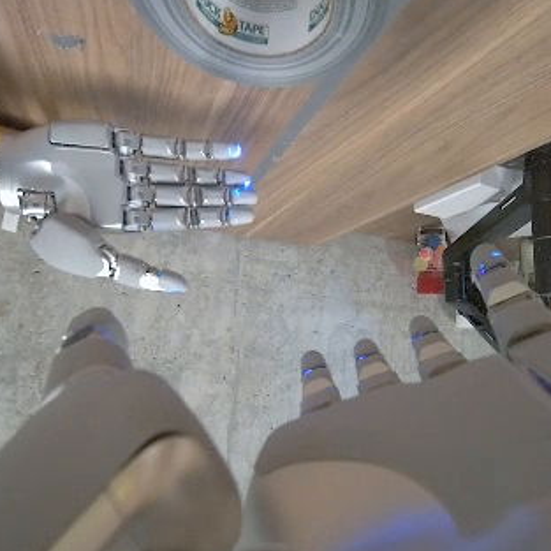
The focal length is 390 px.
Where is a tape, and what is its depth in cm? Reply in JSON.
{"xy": [257, 4], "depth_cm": 24.6}
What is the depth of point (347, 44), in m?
0.23
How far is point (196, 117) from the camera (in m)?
0.41
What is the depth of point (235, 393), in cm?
85.1
